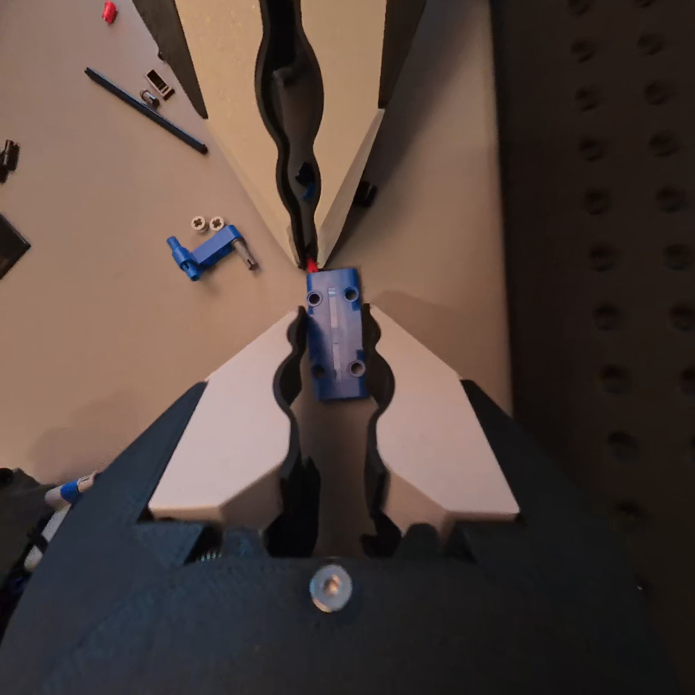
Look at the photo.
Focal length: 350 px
Q1. So how far away from us is the red pin at pixel (311, 266) in this picture?
A1. 15.4 cm

Q2. For the black studded mat at pixel (635, 247) and the long dark axle at pixel (145, 109), whose distance to the camera is larger?
A2. The long dark axle

Q3. please estimate depth for the spot at pixel (127, 252)
A3. 17.1 cm

Q4. Could you figure out which of the spot at pixel (221, 592) and the grey pin at pixel (245, 255) is farther away?
A4. The grey pin at pixel (245, 255)

Q5. What is the depth value of the blue lego panel at pixel (336, 332)?
A5. 14.5 cm

Q6. Does the spot at pixel (345, 633) lie farther from the camera than the spot at pixel (170, 263)?
A6. No

Q7. which one closer to camera, the spot at pixel (113, 443) or the spot at pixel (204, 6)?
A7. The spot at pixel (204, 6)

Q8. Estimate how far from the lens the spot at pixel (151, 460) is.
A8. 7.1 cm

